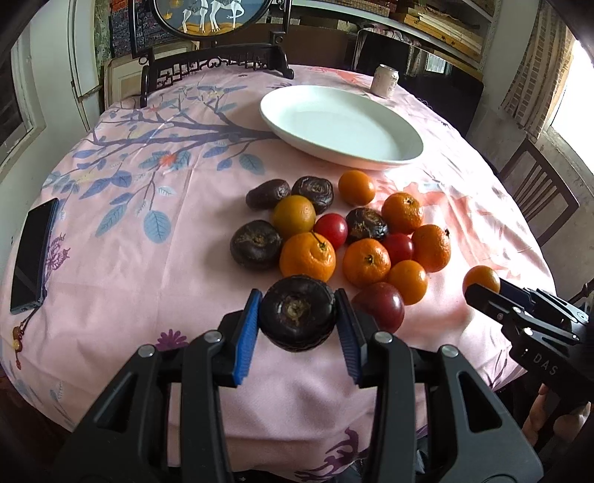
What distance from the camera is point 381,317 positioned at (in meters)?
0.134

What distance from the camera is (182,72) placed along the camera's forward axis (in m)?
0.404

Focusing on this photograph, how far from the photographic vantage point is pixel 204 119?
0.315 m

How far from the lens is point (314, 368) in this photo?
13.2cm

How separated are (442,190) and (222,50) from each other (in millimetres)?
572

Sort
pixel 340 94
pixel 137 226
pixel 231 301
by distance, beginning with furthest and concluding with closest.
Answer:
pixel 340 94, pixel 137 226, pixel 231 301

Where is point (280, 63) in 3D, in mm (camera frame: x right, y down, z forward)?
(-47, -469, 490)

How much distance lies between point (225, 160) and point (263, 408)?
0.251m

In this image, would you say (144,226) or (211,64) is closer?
(144,226)

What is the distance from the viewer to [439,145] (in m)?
0.371

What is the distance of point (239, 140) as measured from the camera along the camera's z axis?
280 mm

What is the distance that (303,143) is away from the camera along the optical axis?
0.237 metres

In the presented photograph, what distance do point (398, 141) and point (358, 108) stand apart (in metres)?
0.110

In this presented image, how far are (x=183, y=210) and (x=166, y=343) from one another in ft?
0.412

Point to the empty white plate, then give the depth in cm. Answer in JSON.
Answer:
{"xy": [405, 138], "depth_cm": 32.4}

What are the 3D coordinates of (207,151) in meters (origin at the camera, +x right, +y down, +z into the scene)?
(-0.113, -0.106, 0.260)

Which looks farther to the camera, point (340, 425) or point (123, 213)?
point (123, 213)

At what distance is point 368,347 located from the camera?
7.1 cm
